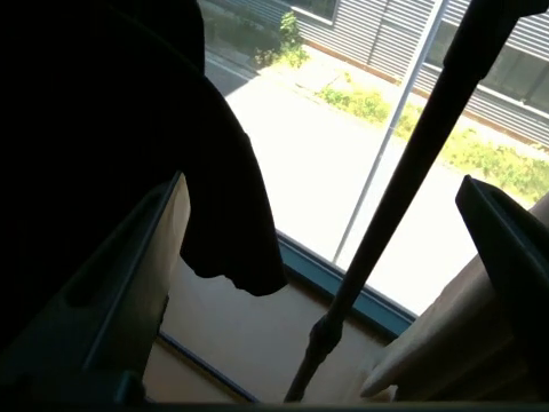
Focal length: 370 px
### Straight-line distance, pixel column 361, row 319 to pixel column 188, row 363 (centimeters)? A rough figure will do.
~58 cm

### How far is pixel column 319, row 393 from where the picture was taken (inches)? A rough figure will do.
The camera is 43 in from pixel column 319, row 393.

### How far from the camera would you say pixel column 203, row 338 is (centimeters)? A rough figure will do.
That's 115 cm.

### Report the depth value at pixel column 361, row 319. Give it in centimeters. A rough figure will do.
Roughly 125 cm.

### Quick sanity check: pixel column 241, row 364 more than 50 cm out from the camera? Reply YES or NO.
YES.

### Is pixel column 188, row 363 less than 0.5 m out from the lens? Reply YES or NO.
NO.

